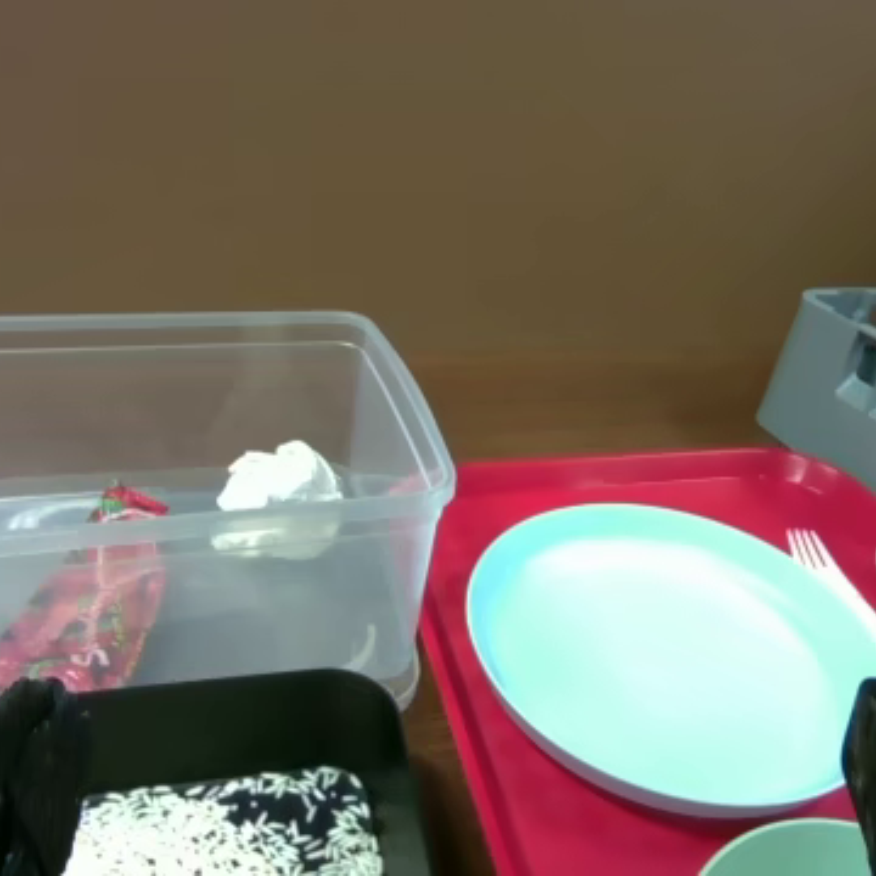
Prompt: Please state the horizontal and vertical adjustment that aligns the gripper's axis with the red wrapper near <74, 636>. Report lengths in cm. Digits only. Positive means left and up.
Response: [+12.7, -9.6]

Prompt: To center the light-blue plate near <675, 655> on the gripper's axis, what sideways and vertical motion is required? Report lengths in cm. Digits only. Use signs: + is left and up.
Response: [-9.3, -17.1]

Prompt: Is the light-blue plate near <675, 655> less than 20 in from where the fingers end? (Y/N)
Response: Y.

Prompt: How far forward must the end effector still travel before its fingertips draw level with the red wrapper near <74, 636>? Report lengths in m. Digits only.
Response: 0.129

